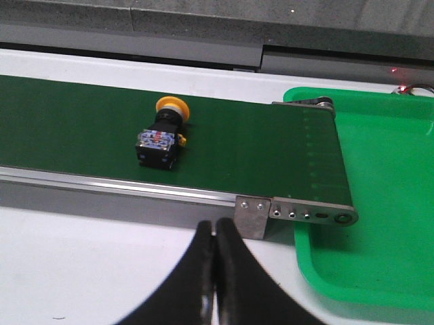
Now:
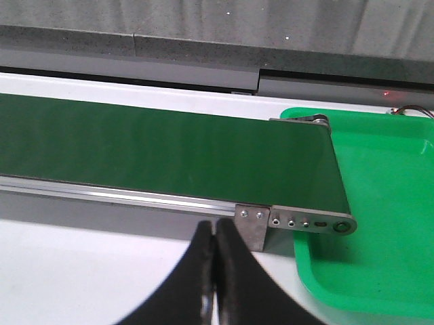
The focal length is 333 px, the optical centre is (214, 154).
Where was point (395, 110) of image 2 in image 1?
[403, 88]
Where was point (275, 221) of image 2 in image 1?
[276, 212]
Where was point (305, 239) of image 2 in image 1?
[306, 228]
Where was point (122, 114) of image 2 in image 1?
[120, 98]
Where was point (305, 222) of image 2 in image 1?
[306, 214]
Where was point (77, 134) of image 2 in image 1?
[74, 120]
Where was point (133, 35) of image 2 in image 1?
[130, 9]
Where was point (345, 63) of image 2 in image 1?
[353, 40]
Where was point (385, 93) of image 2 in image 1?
[393, 71]
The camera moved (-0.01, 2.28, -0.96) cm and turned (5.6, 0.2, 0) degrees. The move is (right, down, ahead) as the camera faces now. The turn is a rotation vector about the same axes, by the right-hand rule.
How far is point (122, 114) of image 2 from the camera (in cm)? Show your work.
Match in image 1: (120, 98)
Lens distortion: small
Without the rotation = (120, 98) rotated by (-5.6, -0.2, 0) degrees = (120, 131)
Parallax in y = 131 - 114 = 17 px
Pixels from centre = 131 - 154 = -23 px
Depth = (focal length * move down - pixels from centre * move ahead) / parallax = (333 * 2.28 - (-23) * (-0.96)) / 17 = (759.24 - 22.08) / 17 = 737.16 / 17 = 43.4 cm
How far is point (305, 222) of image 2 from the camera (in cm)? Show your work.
Match in image 1: (306, 214)
Lens distortion: small
Without the rotation = (306, 214) rotated by (-5.6, -0.2, 0) degrees = (307, 248)
Parallax in y = 248 - 222 = 26 px
Pixels from centre = 248 - 154 = 94 px
Depth = (focal length * move down - pixels from centre * move ahead) / parallax = (333 * 2.28 - 94 * (-0.96)) / 26 = (759.24 - (-90.24)) / 26 = 849.48 / 26 = 32.7 cm
